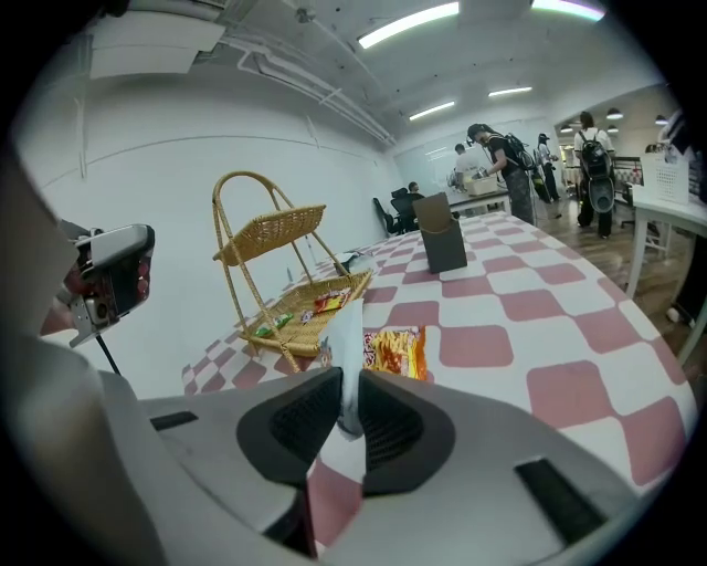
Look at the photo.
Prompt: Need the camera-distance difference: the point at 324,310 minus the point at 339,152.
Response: I'd say -2.06 m.

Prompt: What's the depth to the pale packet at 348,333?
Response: Its depth is about 0.12 m.

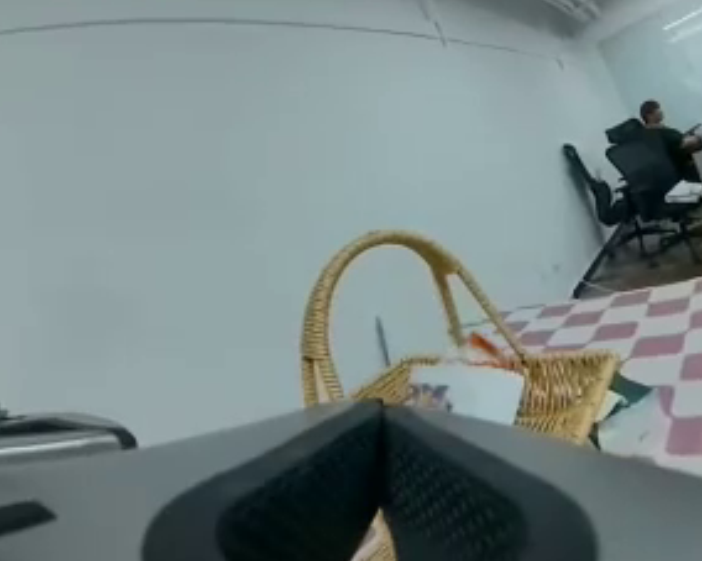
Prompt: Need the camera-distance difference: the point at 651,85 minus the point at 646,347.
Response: I'd say 2.85 m.

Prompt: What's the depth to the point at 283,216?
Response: Its depth is about 1.31 m.

